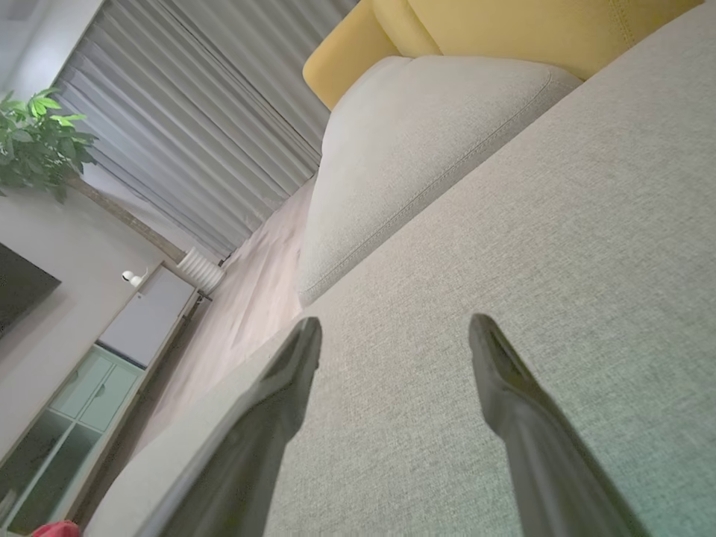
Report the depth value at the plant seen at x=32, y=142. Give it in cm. I'd estimate 277.5 centimeters.
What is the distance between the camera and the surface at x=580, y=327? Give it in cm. Approximately 15.9 centimeters.
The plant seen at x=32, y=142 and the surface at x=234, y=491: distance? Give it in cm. 366.1 centimeters
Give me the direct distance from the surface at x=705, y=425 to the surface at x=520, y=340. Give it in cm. My estimate is 8.1 centimeters.
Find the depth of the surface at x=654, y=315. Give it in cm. I'd estimate 13.9 centimeters.
